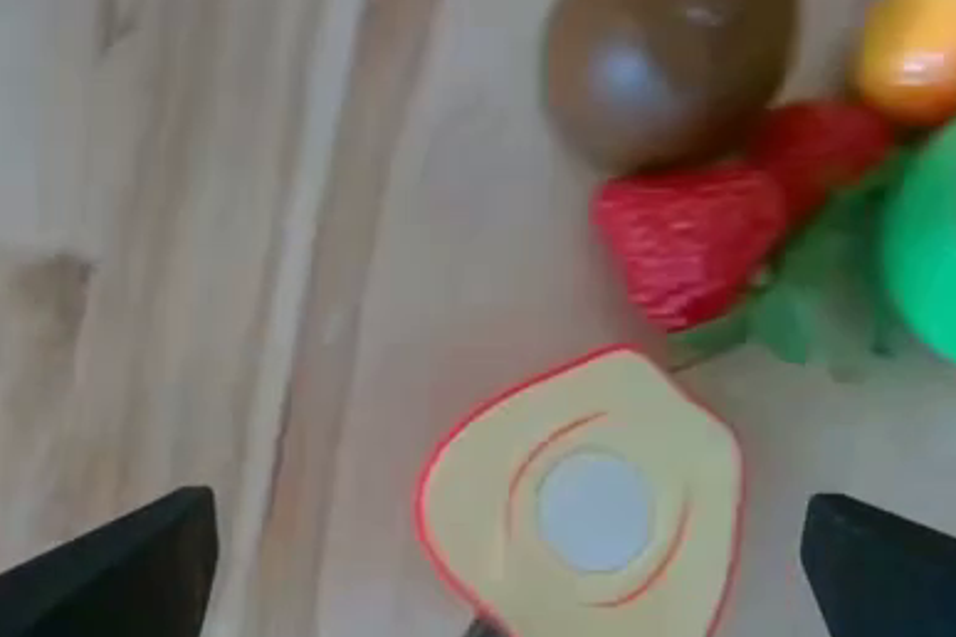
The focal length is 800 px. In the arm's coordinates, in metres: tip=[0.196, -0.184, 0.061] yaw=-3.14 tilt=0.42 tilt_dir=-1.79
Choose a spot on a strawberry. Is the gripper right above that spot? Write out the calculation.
Strawberry: pixel (697, 228)
Where the gripper would land: (480, 519)
Offset right in the picture ≈ 0.037 m
Offset up in the picture ≈ 0.050 m
Picture right, in the arm's axes = (cos(yaw), sin(yaw)) = (cos(-3.14), sin(-3.14)) = (-1.000, -0.002)
Picture up, in the arm's axes = (-sin(yaw), cos(yaw)) = (0.002, -1.000)
Move = offset right * picture right + offset up * picture up = 0.037 * (-1.000, -0.002) + 0.050 * (0.002, -1.000) = (-0.037, -0.050) m
Goal = tip + move = (0.196, -0.184) + (-0.037, -0.050) = (0.159, -0.234) m
Length of the move = sqrt((-0.037)^2 + (-0.050)^2) = 0.062 m
Lined up (within 0.02 m)? 0.062 >= 0.02, so no
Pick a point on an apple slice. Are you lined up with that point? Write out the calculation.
Apple slice: pixel (581, 522)
Where the gripper would land: (480, 519)
Offset right in the picture ≈ 0.017 m
Offset up in the picture ≈ -0.001 m
Picture right, in the arm's axes = (cos(yaw), sin(yaw)) = (cos(-3.14), sin(-3.14)) = (-1.000, -0.002)
Picture up, in the arm's axes = (-sin(yaw), cos(yaw)) = (0.002, -1.000)
Move = offset right * picture right + offset up * picture up = 0.017 * (-1.000, -0.002) + (-0.001) * (0.002, -1.000) = (-0.017, 0.001) m
Goal = tip + move = (0.196, -0.184) + (-0.017, 0.001) = (0.179, -0.183) m
Length of the move = sqrt((-0.017)^2 + 0.001^2) = 0.017 m
Lined up (within 0.02 m)? 0.017 < 0.02, so yes
